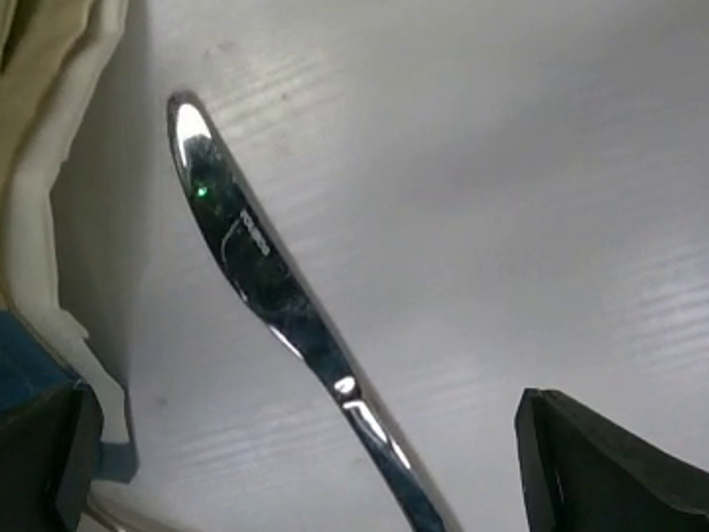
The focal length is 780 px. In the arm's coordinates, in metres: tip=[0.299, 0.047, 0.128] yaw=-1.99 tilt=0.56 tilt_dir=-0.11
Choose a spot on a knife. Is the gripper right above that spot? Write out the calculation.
Knife: at (235, 231)
Going straight down, the gripper lands at: (383, 250)
Offset right in the picture ~ -0.049 m
Offset up in the picture ~ 0.004 m
Picture right, in the arm's axes = (cos(yaw), sin(yaw)) = (cos(-1.99), sin(-1.99)) = (-0.407, -0.913)
Picture up, in the arm's axes = (-sin(yaw), cos(yaw)) = (0.913, -0.407)
Move = offset right * picture right + offset up * picture up = -0.049 * (-0.407, -0.913) + 0.004 * (0.913, -0.407) = (0.024, 0.043) m
New position = tip + move = (0.299, 0.047) + (0.024, 0.043) = (0.323, 0.090) m
Distance to move = sqrt(0.024**2 + 0.043**2) = 0.049 m
Lined up (within 0.02 m)? 0.049 >= 0.02, so no
